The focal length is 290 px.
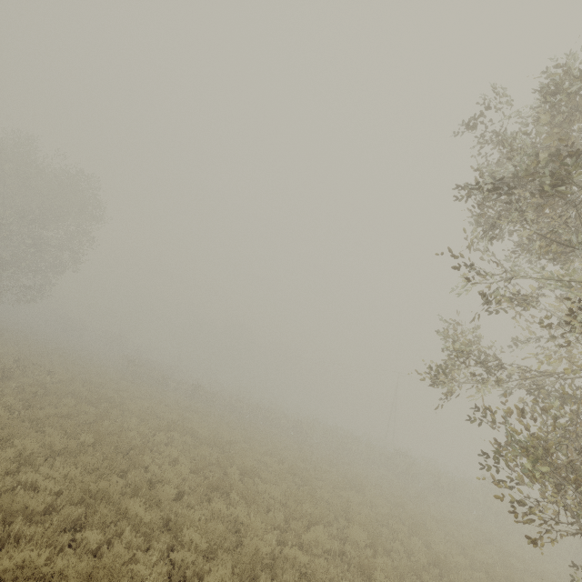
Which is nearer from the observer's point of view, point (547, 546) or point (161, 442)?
point (161, 442)

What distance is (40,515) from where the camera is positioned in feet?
19.3

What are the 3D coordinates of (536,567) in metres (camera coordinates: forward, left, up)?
(12.00, -10.14, -11.42)

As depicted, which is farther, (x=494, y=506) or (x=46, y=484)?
(x=494, y=506)

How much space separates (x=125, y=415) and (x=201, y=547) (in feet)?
34.4

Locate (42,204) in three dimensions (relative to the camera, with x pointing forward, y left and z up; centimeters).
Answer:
(2569, 2195, 767)

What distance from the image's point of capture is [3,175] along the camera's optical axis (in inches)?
958

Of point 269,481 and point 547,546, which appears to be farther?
point 547,546

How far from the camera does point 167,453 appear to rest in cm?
1045

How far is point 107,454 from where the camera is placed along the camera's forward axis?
898cm

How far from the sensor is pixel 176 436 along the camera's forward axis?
1300 centimetres

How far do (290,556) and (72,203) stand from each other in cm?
3340

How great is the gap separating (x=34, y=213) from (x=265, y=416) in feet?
91.3

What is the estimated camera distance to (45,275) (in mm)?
30406

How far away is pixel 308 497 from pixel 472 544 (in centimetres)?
721

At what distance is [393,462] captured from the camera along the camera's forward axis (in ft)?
80.6

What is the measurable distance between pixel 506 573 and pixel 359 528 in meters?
5.67

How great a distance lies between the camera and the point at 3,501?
5.09 m

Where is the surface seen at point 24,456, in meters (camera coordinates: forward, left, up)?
(7.23, 6.63, -4.12)

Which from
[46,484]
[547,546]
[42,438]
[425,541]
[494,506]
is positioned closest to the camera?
[46,484]

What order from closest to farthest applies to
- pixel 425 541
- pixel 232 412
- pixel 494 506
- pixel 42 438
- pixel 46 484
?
1. pixel 46 484
2. pixel 42 438
3. pixel 425 541
4. pixel 494 506
5. pixel 232 412

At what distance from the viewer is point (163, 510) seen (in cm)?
710

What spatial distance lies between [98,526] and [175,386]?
24749 millimetres
